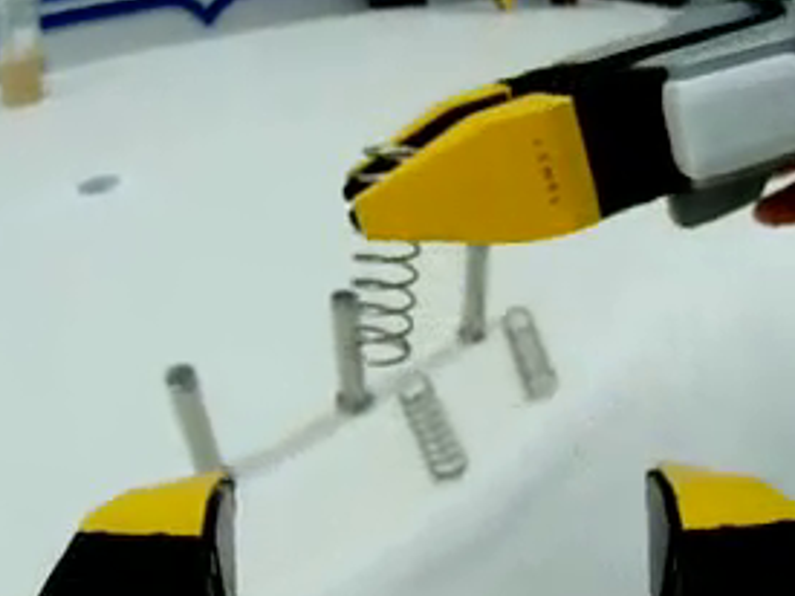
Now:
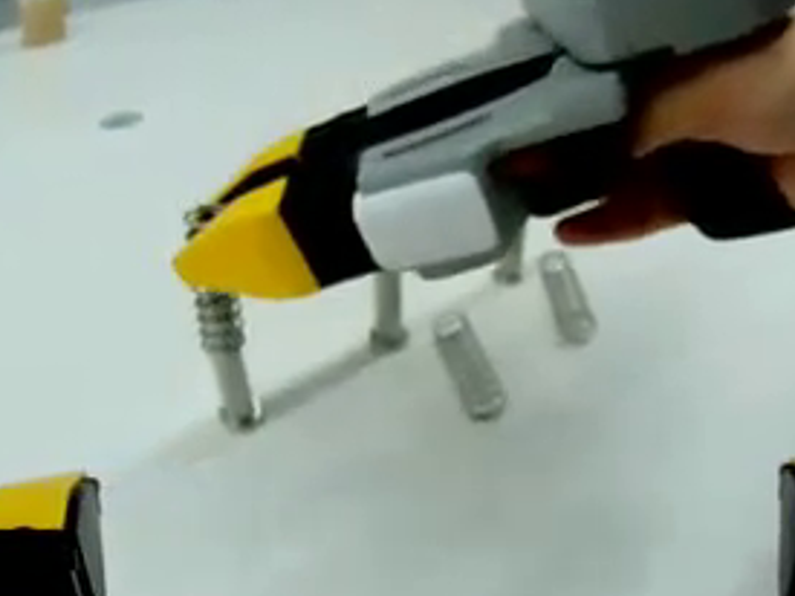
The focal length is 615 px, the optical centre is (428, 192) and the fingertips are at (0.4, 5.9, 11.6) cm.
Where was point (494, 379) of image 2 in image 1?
[457, 440]
